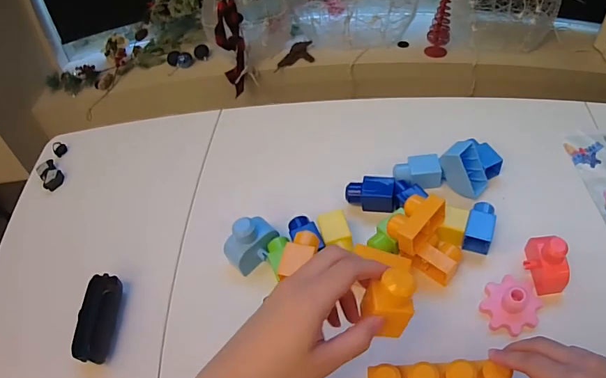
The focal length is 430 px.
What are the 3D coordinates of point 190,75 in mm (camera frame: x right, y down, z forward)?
(-389, -374, 1377)

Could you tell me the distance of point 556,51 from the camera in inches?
47.28

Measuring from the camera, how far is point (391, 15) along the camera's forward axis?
1.246 meters

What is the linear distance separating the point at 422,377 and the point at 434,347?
0.094m

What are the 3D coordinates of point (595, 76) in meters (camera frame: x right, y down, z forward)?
(0.935, -0.402, 1.143)

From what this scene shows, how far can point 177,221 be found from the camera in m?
0.549

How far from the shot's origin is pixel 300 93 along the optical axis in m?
1.340

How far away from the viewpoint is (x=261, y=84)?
135.8 centimetres

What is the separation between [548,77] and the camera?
1208 millimetres

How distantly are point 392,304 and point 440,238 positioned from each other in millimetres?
182

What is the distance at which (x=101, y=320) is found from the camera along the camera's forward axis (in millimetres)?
472

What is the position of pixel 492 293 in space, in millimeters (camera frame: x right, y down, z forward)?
(197, 111, 413)

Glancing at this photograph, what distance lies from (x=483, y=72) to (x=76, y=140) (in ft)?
3.780

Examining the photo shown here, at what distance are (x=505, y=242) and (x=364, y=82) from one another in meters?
0.964

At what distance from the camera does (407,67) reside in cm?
129.5

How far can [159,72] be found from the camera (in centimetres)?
141.2

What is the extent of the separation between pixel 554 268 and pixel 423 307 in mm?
147
